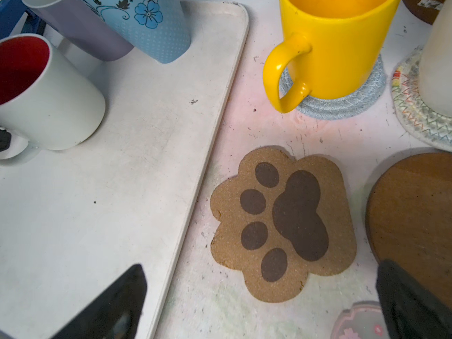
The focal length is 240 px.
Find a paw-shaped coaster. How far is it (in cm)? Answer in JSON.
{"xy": [284, 235], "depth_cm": 19.6}
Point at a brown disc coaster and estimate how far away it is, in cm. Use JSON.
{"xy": [449, 220], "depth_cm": 17.4}
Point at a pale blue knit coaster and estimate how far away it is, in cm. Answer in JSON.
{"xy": [344, 107], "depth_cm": 22.4}
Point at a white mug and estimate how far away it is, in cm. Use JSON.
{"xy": [61, 101], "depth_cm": 22.8}
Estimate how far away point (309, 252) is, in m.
0.188
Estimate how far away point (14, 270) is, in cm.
23.8
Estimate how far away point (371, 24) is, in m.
0.143
